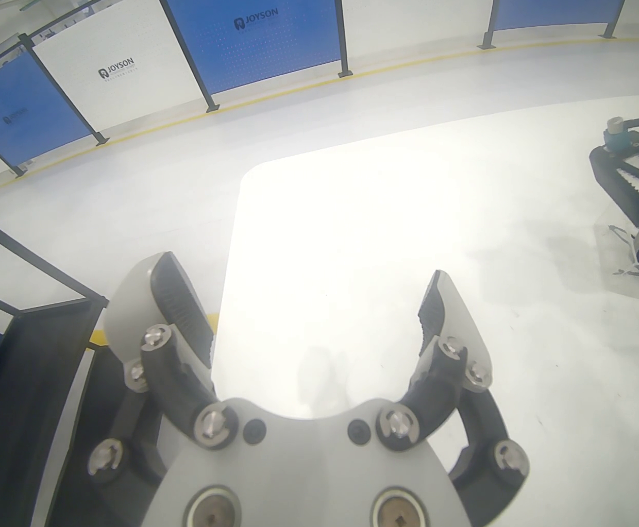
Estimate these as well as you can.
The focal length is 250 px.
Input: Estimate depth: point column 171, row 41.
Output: Roughly 2118 millimetres.
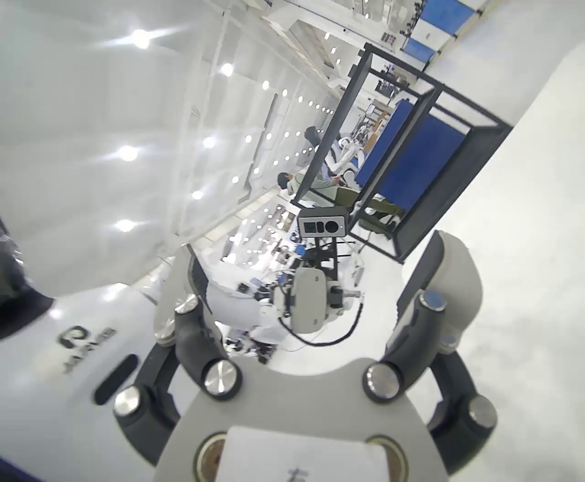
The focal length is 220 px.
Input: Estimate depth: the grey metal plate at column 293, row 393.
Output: Roughly 55 millimetres.
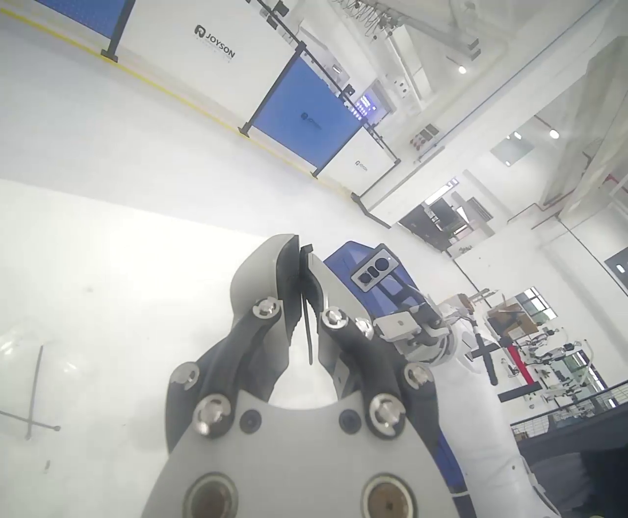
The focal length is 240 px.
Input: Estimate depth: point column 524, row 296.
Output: Roughly 5344 millimetres.
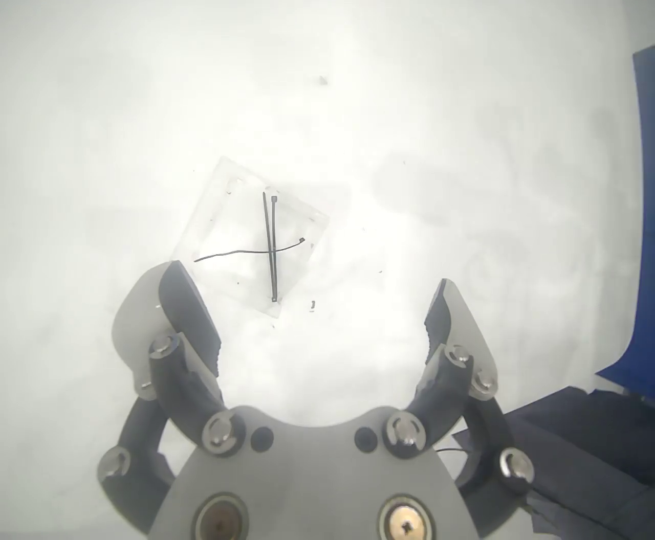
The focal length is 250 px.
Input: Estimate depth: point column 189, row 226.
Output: Roughly 218 millimetres.
